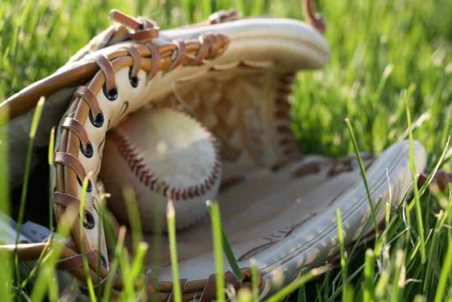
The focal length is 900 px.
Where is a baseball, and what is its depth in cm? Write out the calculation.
Location: (161, 166)
Opposite edges: (106, 138), (215, 195)
Apparent size = √((215 − 106)² + (195 − 138)²) = 123 px
True size ≈ 7.6 cm
Depth = focal length × true size / apparent size = 900 × 7.6 / 123 = 55.6 cm
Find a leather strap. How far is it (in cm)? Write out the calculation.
Location: (136, 26)
Opposite edges: (110, 13), (156, 36)
Apparent size = √((156 − 110)² + (36 − 13)²) = 51 px
True size ≈ 3.0 cm
Depth = focal length × true size / apparent size = 900 × 3.0 / 51 = 52.9 cm
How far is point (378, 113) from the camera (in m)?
0.678
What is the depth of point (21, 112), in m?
0.463
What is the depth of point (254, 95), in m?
0.697
